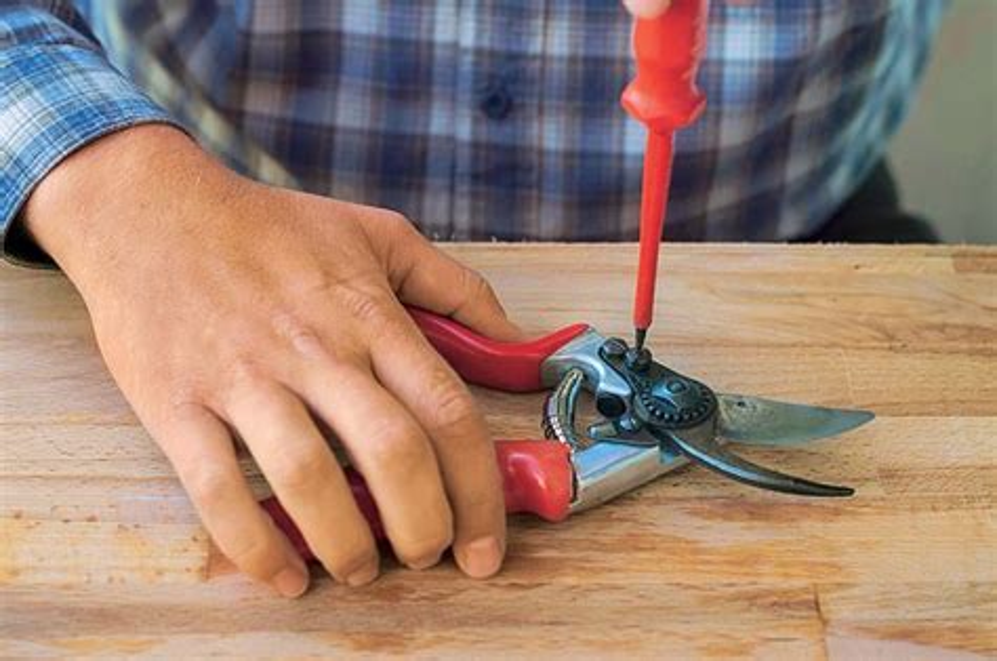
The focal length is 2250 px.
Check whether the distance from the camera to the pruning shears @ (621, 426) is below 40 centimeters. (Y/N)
N.
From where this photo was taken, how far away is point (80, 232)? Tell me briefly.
The depth is 79.4 centimeters.
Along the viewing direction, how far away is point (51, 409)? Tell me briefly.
Close to 78.9 centimeters.
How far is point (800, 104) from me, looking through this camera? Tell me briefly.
Looks like 99.5 centimeters.
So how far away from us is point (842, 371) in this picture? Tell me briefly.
81.7 centimeters from the camera.
